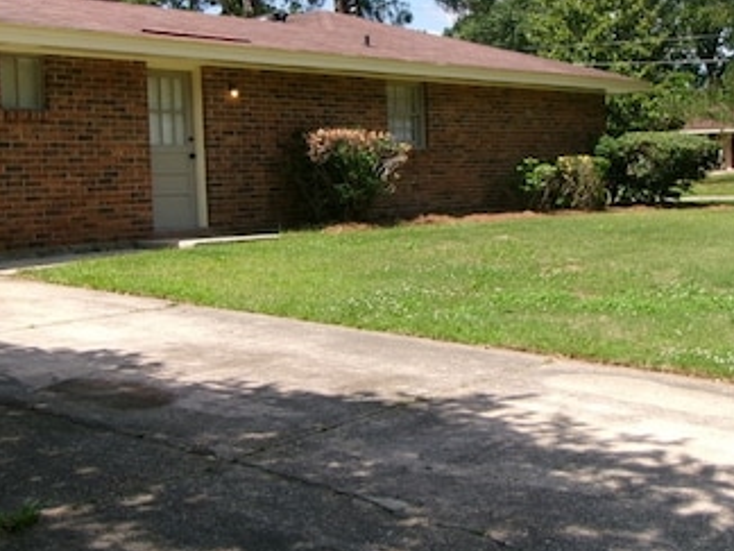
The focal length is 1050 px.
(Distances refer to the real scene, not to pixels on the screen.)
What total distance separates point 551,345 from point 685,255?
500 cm

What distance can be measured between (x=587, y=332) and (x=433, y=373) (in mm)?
1558

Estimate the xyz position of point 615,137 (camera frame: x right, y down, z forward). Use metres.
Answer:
(5.16, -2.88, 21.62)

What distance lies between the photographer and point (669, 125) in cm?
3470

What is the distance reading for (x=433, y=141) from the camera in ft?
58.8

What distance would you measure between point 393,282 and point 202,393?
4220mm

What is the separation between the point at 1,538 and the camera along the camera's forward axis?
369 cm

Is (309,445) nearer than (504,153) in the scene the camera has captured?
Yes

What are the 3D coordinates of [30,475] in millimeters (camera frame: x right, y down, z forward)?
(-1354, 803, 4376)

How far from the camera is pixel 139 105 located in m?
13.4

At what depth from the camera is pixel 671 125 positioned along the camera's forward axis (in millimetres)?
34967

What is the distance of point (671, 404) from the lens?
5530mm

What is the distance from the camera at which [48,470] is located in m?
4.44

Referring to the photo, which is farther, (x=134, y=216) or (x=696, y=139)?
(x=696, y=139)

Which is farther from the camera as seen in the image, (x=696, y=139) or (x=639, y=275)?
(x=696, y=139)

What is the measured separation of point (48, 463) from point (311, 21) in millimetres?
17310

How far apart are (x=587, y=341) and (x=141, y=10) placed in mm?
11708

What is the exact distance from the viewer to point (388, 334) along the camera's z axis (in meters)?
7.58

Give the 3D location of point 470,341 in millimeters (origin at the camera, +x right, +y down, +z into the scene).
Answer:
(712, 452, 7253)

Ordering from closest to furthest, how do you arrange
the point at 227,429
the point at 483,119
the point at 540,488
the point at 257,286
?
1. the point at 540,488
2. the point at 227,429
3. the point at 257,286
4. the point at 483,119

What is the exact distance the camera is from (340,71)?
1584 centimetres

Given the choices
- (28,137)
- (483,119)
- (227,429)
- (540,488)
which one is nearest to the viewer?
(540,488)

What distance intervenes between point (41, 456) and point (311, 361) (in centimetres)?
227
